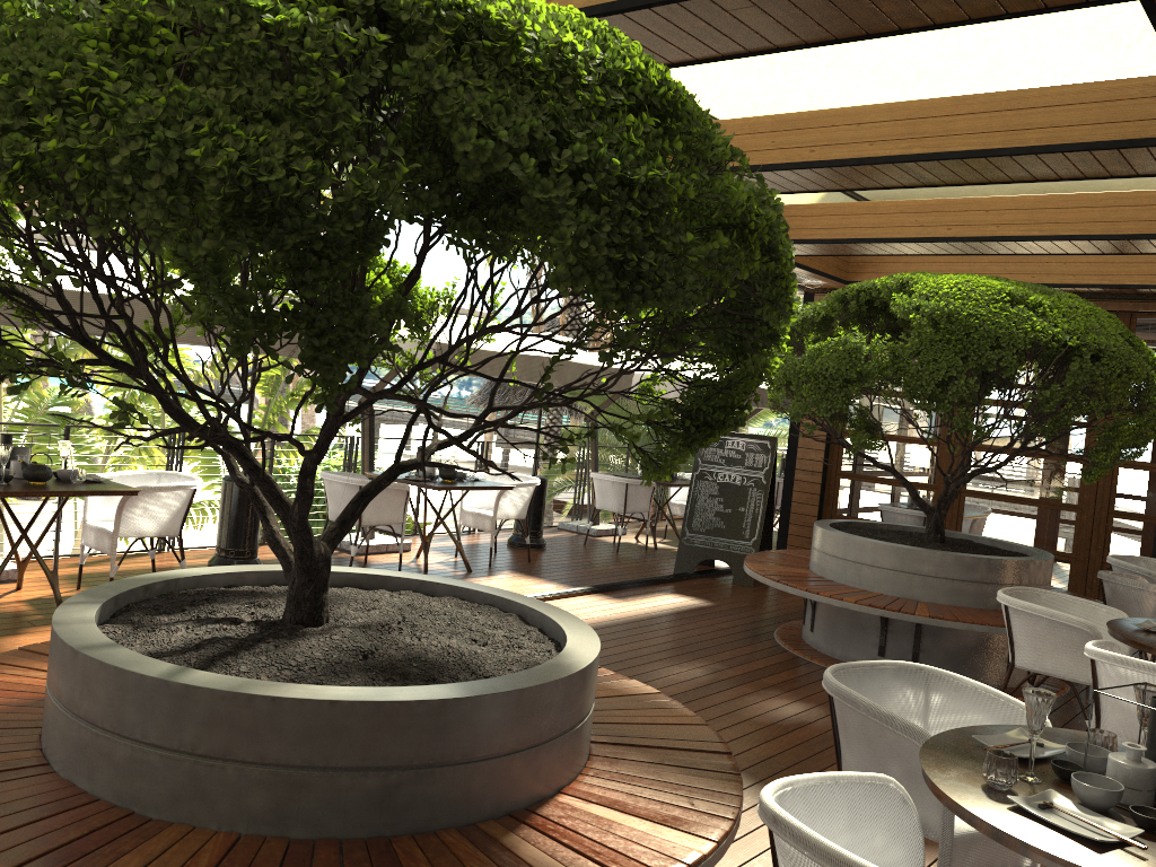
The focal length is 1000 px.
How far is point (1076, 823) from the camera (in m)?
2.283
